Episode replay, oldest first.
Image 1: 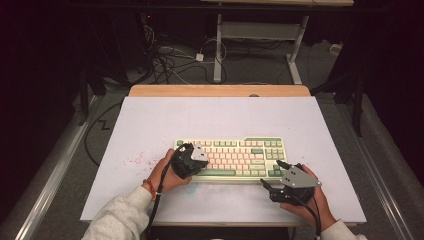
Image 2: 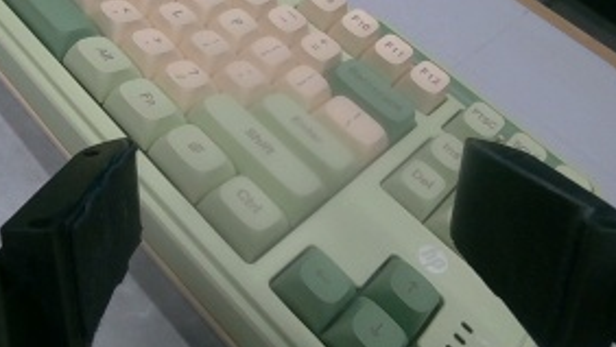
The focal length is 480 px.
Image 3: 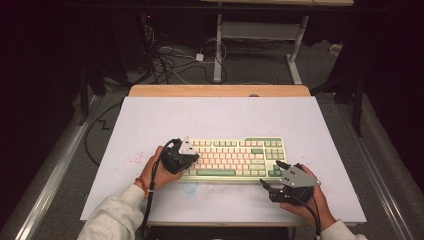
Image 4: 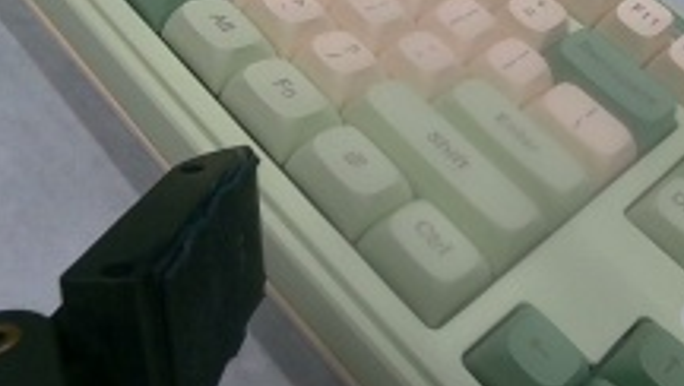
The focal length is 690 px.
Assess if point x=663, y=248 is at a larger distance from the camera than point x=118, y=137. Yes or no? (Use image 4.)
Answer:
No.
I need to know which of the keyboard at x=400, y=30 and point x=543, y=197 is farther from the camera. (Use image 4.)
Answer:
The keyboard at x=400, y=30.
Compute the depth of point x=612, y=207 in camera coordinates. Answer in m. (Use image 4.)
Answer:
0.153 metres.
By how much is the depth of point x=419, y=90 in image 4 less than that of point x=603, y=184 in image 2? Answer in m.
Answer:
0.111 metres.
